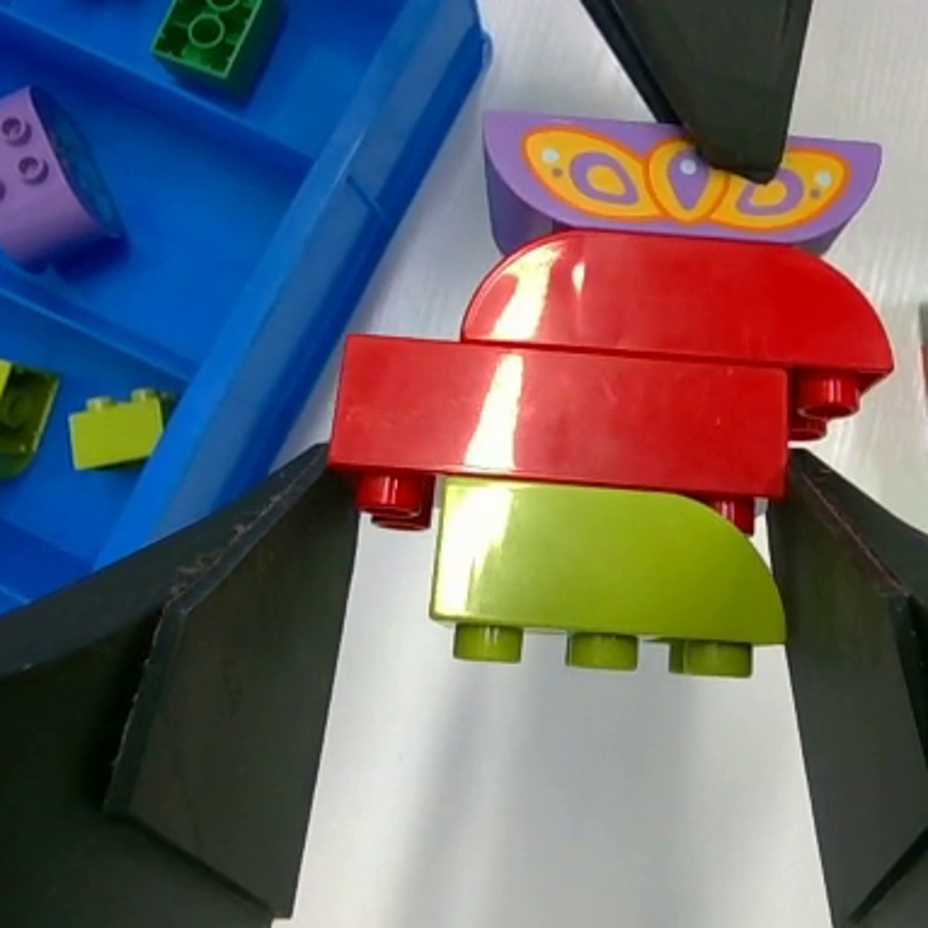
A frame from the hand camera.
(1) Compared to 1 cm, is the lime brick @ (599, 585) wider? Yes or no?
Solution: Yes
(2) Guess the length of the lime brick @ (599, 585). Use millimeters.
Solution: 45
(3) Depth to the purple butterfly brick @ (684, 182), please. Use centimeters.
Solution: 14.1
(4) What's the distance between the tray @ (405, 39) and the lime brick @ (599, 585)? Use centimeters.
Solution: 21.6
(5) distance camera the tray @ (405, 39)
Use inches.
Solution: 11.3
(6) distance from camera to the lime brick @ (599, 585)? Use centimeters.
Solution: 12.3
